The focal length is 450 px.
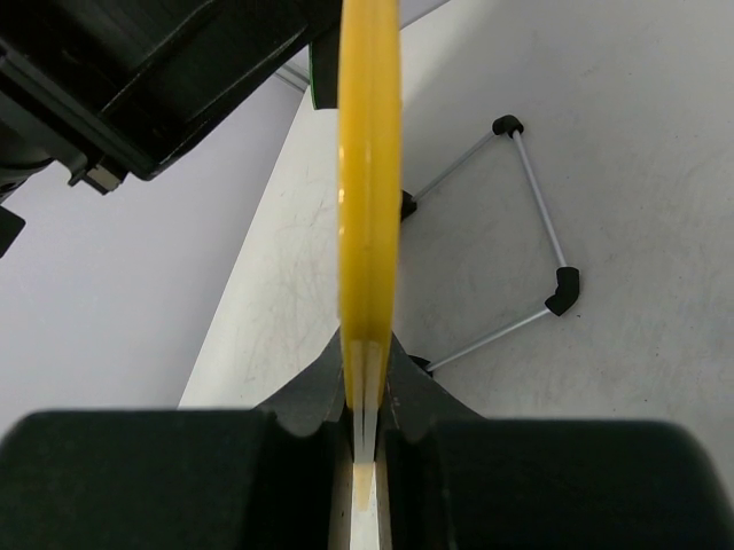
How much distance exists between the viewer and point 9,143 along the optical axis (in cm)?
15.9

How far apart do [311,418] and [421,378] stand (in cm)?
3.1

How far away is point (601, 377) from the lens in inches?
7.92

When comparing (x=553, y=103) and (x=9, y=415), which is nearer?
(x=553, y=103)

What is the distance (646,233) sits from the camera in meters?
0.21

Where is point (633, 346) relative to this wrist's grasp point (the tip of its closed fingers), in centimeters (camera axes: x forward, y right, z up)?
(4.5, 11.8, -1.1)

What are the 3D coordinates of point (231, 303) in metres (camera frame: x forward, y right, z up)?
(0.716, -0.220, -0.035)

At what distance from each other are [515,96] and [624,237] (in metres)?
0.15

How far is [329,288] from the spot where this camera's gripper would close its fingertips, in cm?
30.4

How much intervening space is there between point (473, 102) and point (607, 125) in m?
0.13

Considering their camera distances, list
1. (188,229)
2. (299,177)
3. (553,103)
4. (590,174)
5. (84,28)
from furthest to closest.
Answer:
(188,229)
(299,177)
(553,103)
(590,174)
(84,28)

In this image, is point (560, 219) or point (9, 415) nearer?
point (560, 219)

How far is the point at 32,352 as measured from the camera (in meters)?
0.68

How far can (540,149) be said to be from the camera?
27.9cm

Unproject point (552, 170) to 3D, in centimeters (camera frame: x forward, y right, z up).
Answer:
(26.6, 11.0, 6.6)

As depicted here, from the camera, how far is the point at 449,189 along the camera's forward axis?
1.126ft

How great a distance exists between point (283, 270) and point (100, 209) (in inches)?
13.82

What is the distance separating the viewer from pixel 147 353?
29.87 inches

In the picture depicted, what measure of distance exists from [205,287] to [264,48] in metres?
0.70

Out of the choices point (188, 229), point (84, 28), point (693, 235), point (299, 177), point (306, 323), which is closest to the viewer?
point (84, 28)

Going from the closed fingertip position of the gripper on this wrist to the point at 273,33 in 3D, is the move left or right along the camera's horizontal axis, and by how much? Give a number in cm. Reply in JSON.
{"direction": "left", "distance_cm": 2.8}

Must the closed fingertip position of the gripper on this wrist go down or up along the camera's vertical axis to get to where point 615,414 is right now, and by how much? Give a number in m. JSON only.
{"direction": "down", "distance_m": 0.040}

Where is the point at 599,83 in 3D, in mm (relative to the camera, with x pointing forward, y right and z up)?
(259, 135, 116)

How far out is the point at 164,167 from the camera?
152 mm

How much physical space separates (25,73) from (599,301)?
23.7cm

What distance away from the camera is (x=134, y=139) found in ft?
0.47

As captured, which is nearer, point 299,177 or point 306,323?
point 306,323
